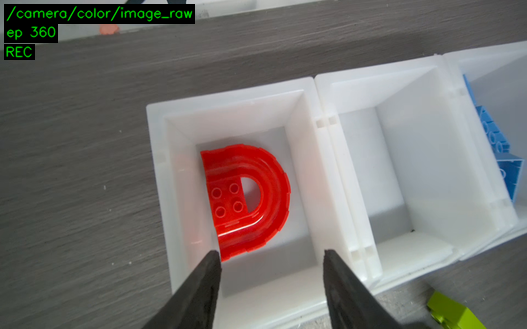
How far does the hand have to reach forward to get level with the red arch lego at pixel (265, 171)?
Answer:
0.098 m
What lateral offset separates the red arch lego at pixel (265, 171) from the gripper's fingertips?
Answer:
left: 0.003 m
